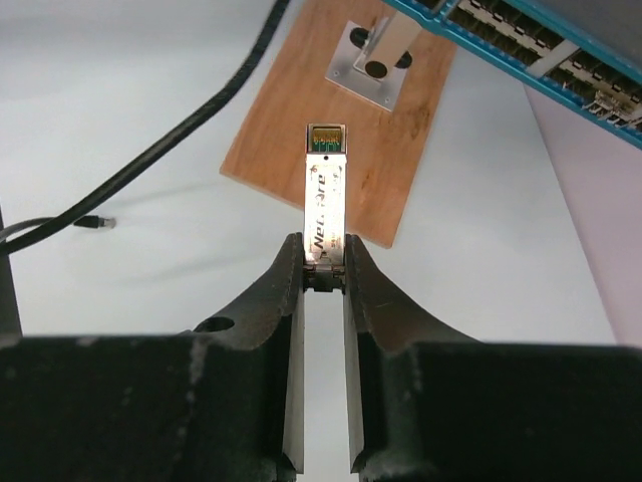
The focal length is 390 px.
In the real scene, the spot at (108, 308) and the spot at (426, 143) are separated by 450 millimeters, point to point.
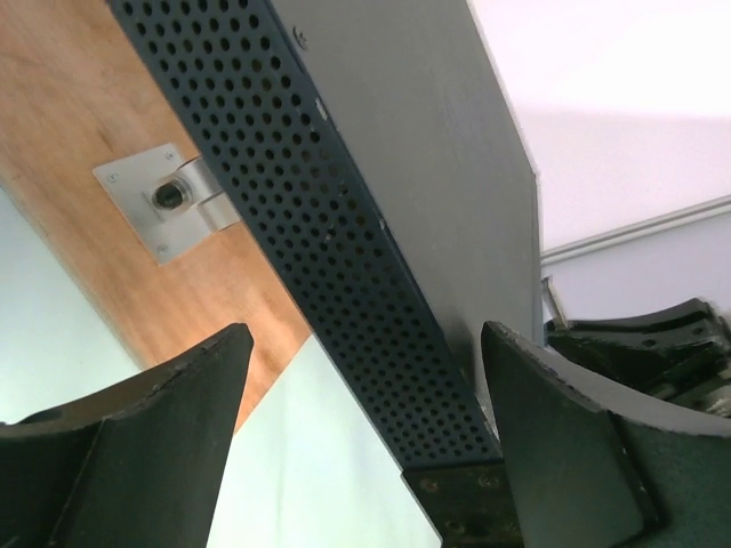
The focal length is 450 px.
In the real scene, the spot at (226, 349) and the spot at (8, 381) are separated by 252 millimeters, point to point.
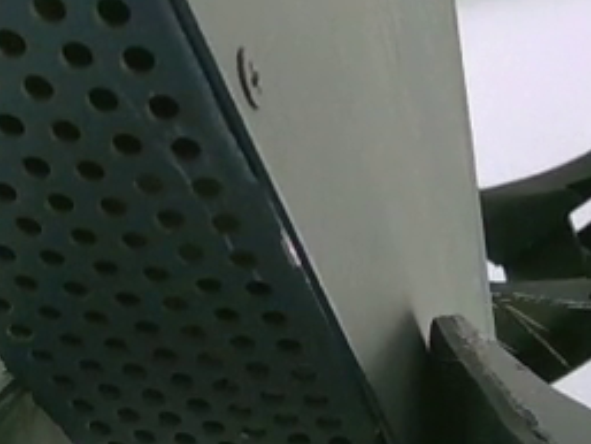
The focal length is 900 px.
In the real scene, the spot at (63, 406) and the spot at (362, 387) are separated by 38 millimeters, point to point.
